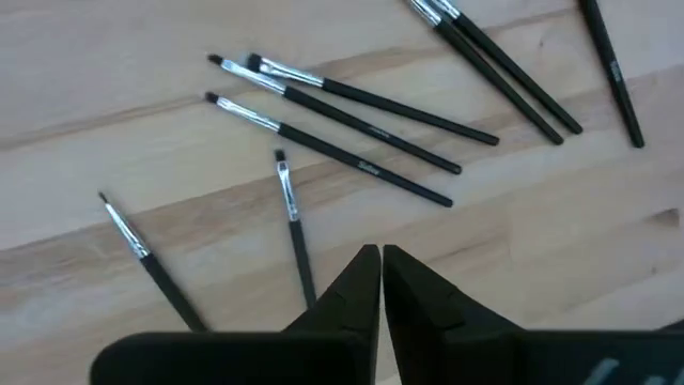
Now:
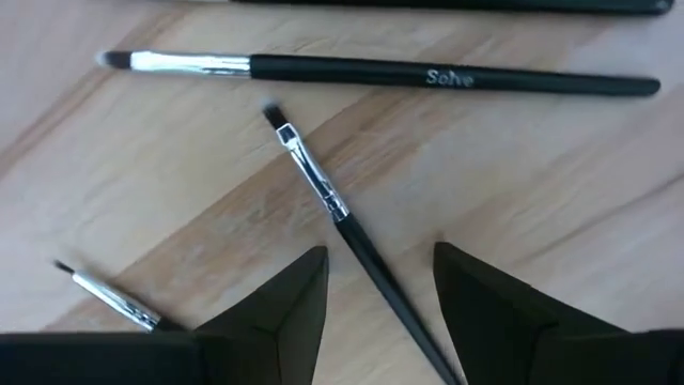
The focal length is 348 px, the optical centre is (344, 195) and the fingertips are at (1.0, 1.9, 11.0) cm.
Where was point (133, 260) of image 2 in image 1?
[150, 207]
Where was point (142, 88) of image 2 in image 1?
[216, 115]
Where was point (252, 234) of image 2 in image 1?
[236, 215]
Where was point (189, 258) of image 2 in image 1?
[190, 217]
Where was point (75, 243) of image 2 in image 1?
[114, 186]
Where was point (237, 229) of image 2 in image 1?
[228, 209]
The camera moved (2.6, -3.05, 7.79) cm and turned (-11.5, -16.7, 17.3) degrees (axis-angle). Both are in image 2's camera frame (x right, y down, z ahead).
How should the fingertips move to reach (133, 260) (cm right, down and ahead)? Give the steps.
Match in image 1: (150, 207)
Lens distortion: small
Corrected for the turn = (150, 207) rotated by (11.5, 16.7, -17.3) degrees = (267, 177)
Disparity in x = 267 − 133 = 134 px
Pixels from centre = 267 − 344 = -77 px
Depth = (focal length × move right − pixels from centre × move ahead) ÷ disparity = (348 × 2.6 − (-77) × 7.79) ÷ 134 = (904.8 − (-599.83)) ÷ 134 = 1504.63 ÷ 134 = 11.2 cm
Right of the camera = (x − centre x) × depth ÷ focal length = (133 − 344) × 11.2 ÷ 348 = -6.8 cm
Down from the camera = (y − centre y) × depth ÷ focal length = (260 − 195) × 11.2 ÷ 348 = 2.1 cm
Offset = (right, down, depth) − fingertips = (-6.8, 2.1, 11.2) − (1.0, 1.9, 11.0) = (-7.8, 0.2, 0.2) cm
Would the fingertips close on that exact spot? no
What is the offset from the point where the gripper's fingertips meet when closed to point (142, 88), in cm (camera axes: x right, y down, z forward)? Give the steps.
Match in image 1: (216, 115)
Lens distortion: small
Corrected for the turn = (216, 115) rotated by (11.5, 16.7, -17.3) degrees = (290, 74)
Disparity in x = 290 − 142 = 148 px
Pixels from centre = 290 − 344 = -54 px
Depth = (focal length × move right − pixels from centre × move ahead) ÷ disparity = (348 × 2.6 − (-54) × 7.79) ÷ 148 = (904.8 − (-420.66)) ÷ 148 = 1325.46 ÷ 148 = 9.0 cm
Right of the camera = (x − centre x) × depth ÷ focal length = (142 − 344) × 9.0 ÷ 348 = -5.2 cm
Down from the camera = (y − centre y) × depth ÷ focal length = (88 − 195) × 9.0 ÷ 348 = -2.8 cm
Offset = (right, down, depth) − fingertips = (-5.2, -2.8, 9.0) − (1.0, 1.9, 11.0) = (-6.2, -4.7, -2.0) cm
Would the fingertips close on that exact spot? no
